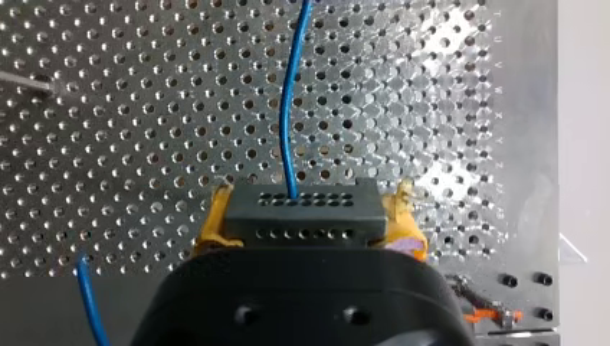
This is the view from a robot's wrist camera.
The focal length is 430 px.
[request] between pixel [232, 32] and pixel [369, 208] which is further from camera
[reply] pixel [232, 32]
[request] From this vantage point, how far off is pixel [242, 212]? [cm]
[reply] about 11.8 cm
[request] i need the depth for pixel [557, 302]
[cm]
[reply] about 36.2 cm
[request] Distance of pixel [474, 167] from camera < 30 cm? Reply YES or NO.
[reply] NO
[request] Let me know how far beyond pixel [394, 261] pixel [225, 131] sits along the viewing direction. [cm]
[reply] about 27.2 cm
